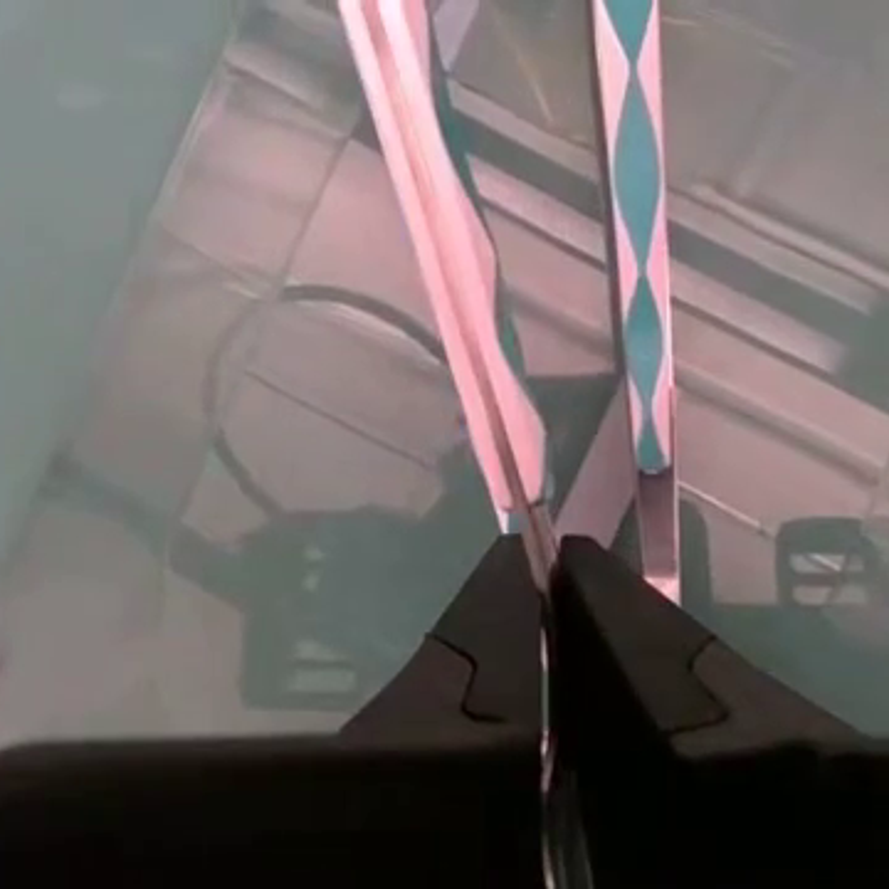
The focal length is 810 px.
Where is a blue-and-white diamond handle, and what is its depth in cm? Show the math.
Location: (398, 70)
Edges: (421, 267), (493, 247)
Apparent span = √((493 - 421)² + (267 - 247)²) = 75 px
True span ≈ 1.2 cm
Distance from the camera = focal length × true span / apparent span = 810 × 1.2 / 75 = 13.0 cm
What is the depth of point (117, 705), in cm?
14.2
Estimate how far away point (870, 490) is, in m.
0.127
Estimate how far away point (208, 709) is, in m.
0.140
